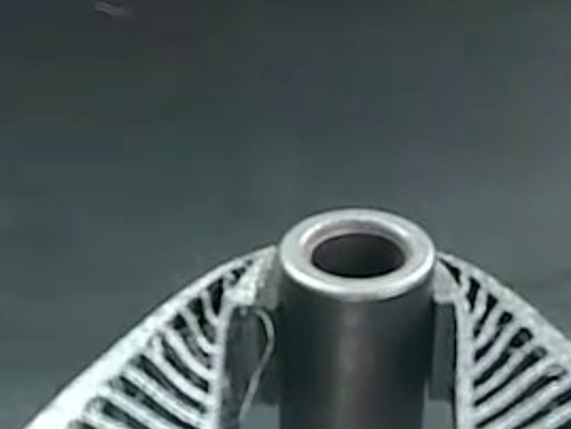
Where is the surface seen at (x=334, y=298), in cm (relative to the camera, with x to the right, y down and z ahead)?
(0.6, 1.0, 11.6)

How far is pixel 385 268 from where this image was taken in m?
0.131

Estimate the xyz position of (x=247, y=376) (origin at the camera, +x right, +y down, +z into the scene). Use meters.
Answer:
(-0.004, 0.019, 0.119)

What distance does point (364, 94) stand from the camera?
1.298ft

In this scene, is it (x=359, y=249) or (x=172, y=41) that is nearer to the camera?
(x=359, y=249)

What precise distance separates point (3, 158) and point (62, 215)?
3.4 cm

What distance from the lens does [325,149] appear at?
0.369 m

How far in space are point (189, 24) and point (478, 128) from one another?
0.430ft

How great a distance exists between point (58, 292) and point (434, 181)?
14.2 cm

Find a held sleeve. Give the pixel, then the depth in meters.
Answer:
(355,368), 0.121 meters

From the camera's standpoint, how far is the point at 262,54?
405 millimetres

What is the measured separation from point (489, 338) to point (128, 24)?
323 mm

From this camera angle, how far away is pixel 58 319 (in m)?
0.306

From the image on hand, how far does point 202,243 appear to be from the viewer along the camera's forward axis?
332 millimetres

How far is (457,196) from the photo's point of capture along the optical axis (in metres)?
0.362

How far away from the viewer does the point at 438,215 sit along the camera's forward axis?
13.99 inches

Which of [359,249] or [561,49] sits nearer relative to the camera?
[359,249]

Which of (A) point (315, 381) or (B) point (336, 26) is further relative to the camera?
(B) point (336, 26)
